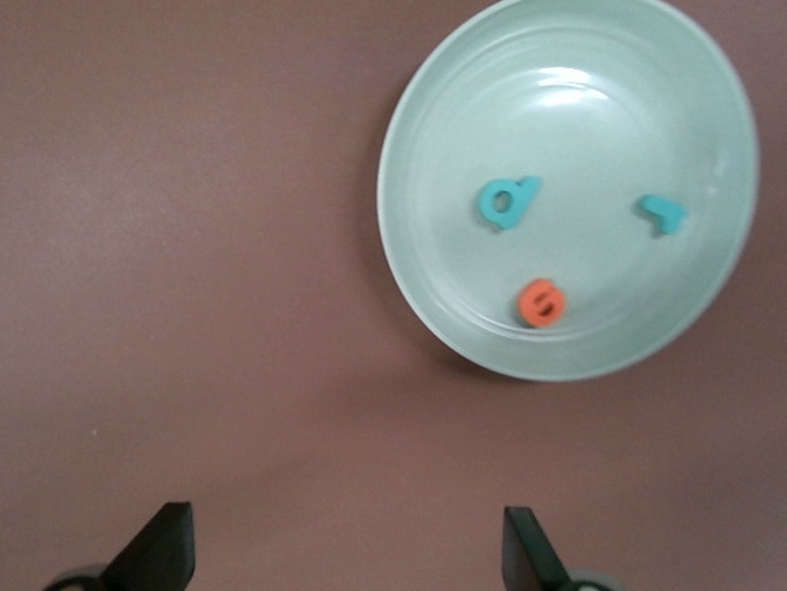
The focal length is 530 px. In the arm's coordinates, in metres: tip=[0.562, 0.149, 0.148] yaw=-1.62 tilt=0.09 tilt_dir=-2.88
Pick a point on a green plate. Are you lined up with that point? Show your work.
Green plate: pixel (604, 97)
Where the gripper would land: (359, 373)
Error right in the picture ≈ 0.134 m
Error up in the picture ≈ 0.153 m
Picture right, in the arm's axes = (cos(yaw), sin(yaw)) = (cos(-1.62), sin(-1.62)) = (-0.049, -0.999)
Picture up, in the arm's axes = (-sin(yaw), cos(yaw)) = (0.999, -0.049)
Move = error right × picture right + error up × picture up = 0.134 × (-0.049, -0.999) + 0.153 × (0.999, -0.049) = (0.146, -0.141) m
New position = tip + move = (0.562, 0.149) + (0.146, -0.141) = (0.708, 0.008) m
Length of the move = √(0.146² + (-0.141)²) = 0.203 m
Lined up (within 0.02 m)? 0.203 ≥ 0.02, so no
